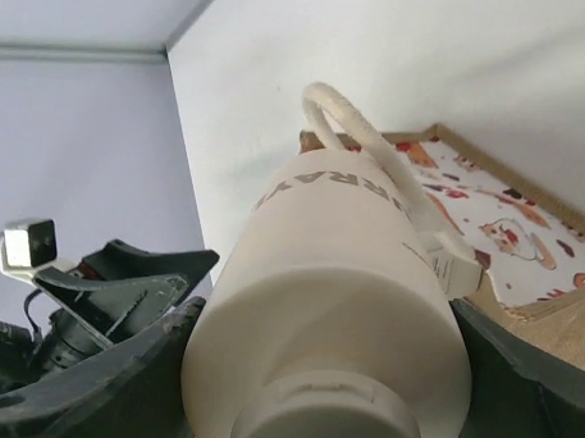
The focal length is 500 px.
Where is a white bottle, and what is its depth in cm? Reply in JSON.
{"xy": [325, 368], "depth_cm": 10.1}
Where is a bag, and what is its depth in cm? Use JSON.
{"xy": [562, 283], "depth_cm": 28.8}
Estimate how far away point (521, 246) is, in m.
0.30
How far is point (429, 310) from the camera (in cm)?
10.4
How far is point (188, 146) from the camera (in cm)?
92.9
